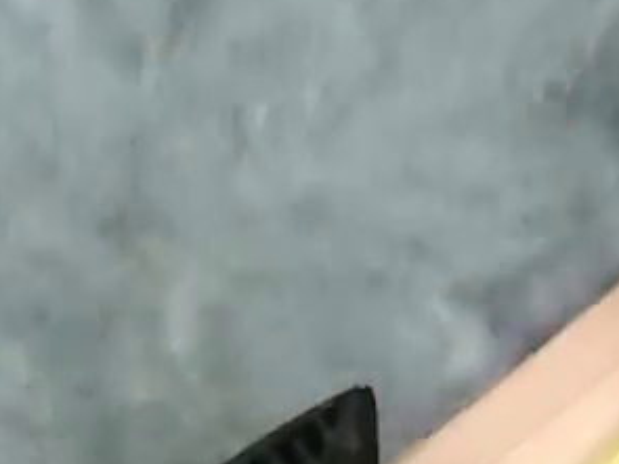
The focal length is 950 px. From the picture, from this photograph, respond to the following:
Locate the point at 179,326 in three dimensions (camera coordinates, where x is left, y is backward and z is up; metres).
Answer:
(0.029, -0.221, -0.022)

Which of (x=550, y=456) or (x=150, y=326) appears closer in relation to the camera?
(x=550, y=456)

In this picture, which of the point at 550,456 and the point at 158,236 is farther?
the point at 158,236

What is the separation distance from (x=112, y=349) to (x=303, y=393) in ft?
0.18

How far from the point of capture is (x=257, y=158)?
198mm

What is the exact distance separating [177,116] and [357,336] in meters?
0.06

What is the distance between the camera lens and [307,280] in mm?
197

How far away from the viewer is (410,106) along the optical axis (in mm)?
176

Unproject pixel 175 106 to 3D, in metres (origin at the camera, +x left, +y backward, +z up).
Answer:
(0.028, -0.208, 0.027)

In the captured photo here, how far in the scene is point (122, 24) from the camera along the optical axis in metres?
0.21

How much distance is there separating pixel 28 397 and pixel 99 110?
8.0cm

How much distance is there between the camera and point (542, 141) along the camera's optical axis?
0.537ft

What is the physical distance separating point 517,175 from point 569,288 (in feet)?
0.07

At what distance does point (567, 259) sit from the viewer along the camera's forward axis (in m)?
0.17

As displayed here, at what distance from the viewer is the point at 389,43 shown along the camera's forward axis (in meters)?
0.18

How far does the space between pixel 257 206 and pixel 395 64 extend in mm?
45

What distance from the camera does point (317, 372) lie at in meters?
0.20

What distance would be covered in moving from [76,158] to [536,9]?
4.64 inches

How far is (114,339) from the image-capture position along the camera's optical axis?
0.767ft

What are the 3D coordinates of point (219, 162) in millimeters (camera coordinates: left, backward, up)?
(19, -204, 14)
